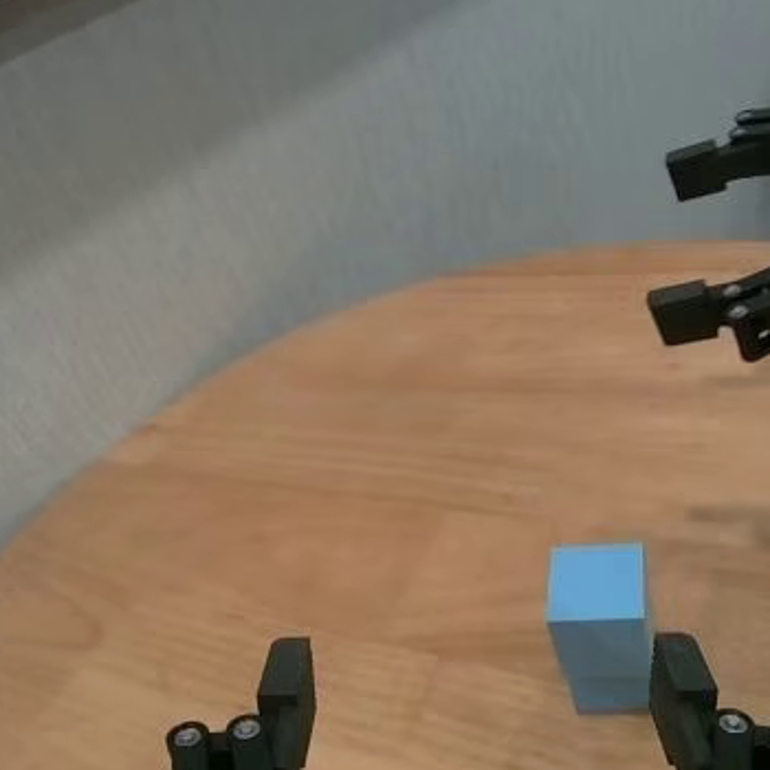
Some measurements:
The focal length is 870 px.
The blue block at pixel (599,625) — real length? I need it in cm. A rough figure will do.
~4 centimetres
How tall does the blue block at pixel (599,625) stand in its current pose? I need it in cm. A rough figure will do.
~6 centimetres
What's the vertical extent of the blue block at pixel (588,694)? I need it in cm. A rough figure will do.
~2 centimetres
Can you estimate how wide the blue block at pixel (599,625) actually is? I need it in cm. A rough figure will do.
~3 centimetres
